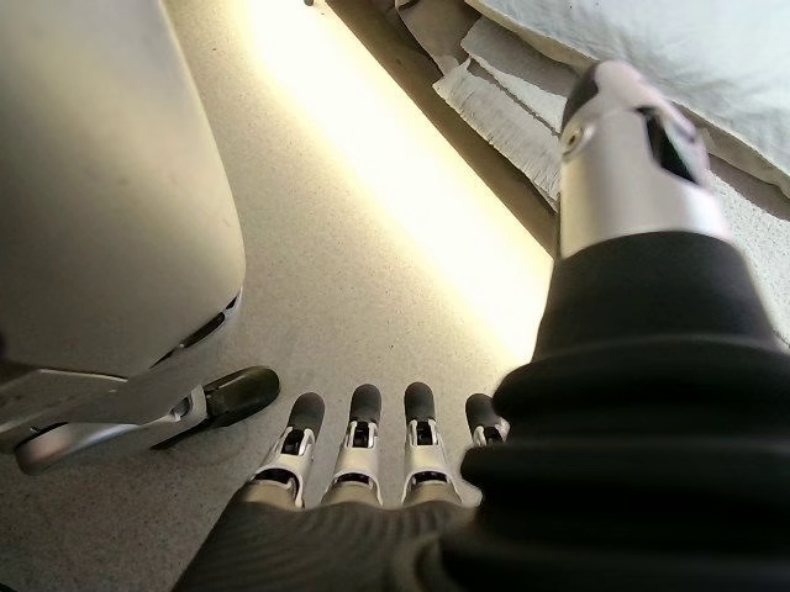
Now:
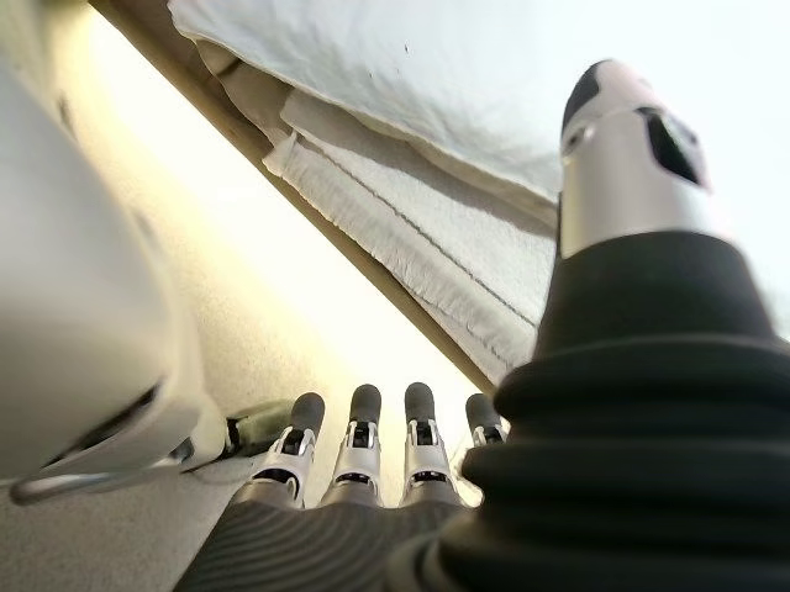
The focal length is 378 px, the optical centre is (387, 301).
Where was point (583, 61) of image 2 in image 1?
[746, 6]
